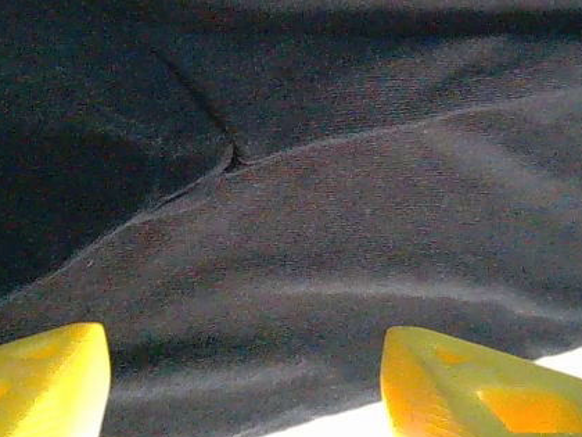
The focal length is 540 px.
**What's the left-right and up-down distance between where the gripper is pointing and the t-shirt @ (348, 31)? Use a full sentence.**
Lining up the fingers on the t-shirt @ (348, 31) means moving them 1.1in right and 1.4in up.

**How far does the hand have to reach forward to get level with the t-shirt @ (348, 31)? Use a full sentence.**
The forward distance from the fingertips along the approach axis to the t-shirt @ (348, 31) is 3.1in.

